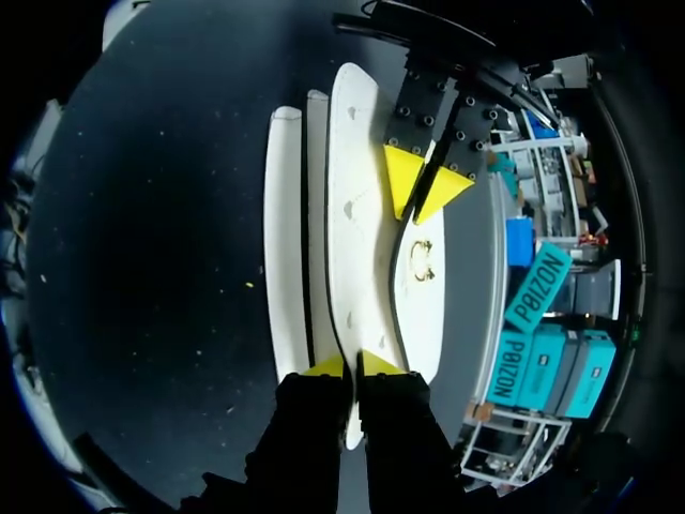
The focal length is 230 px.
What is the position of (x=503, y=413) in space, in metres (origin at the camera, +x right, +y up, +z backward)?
(1.728, -1.707, -1.774)

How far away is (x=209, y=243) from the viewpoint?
9.4 cm

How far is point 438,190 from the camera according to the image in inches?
4.47

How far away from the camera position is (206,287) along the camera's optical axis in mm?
93

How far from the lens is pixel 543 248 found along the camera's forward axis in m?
0.63

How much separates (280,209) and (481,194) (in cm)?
46.4

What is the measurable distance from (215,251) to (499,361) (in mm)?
1048

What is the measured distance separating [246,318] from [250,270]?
26 mm

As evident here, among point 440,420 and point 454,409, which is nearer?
point 440,420

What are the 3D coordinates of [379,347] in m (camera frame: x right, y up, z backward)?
(0.014, -0.045, -0.119)

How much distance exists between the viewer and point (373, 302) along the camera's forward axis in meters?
0.11

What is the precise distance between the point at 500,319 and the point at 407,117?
35.82 inches

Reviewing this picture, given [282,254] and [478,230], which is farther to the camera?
[478,230]

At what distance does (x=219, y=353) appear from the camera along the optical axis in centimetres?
9.7

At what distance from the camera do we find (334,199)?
0.09m

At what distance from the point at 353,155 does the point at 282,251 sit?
63mm

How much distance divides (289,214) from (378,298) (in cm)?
6.7

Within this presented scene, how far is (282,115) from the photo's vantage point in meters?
0.11

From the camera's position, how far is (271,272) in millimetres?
117

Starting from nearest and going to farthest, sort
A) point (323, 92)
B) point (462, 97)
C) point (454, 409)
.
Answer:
point (462, 97)
point (323, 92)
point (454, 409)

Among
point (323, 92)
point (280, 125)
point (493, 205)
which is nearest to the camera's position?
point (280, 125)

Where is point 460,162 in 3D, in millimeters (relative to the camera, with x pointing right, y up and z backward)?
(56, 55, -102)
